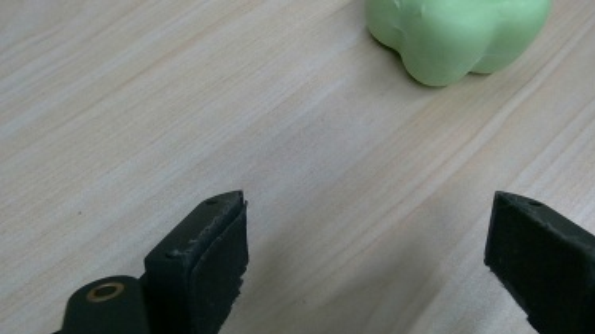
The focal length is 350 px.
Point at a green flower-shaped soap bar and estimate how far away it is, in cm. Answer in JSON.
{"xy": [455, 37], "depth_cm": 11.4}
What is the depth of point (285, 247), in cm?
12.0
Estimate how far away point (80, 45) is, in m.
0.14
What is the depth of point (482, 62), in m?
0.13
